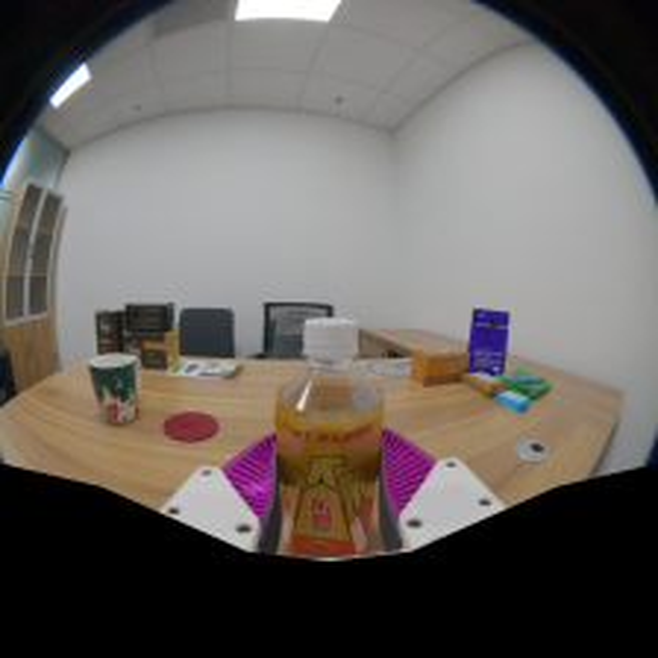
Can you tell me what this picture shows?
A gripper with magenta ribbed fingers is at a bottle of yellowish drink, in an office with a wooden desk holding a mug, boxes and packets, and chairs behind it.
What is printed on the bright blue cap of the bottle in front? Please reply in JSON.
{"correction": "The bottle's cap is white, not bright blue", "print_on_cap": "none visible"}
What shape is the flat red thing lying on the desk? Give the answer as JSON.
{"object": "flat red mat", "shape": "round"}
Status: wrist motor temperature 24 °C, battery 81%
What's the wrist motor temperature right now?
24 °C
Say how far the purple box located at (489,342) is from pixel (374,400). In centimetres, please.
About 67.3 centimetres
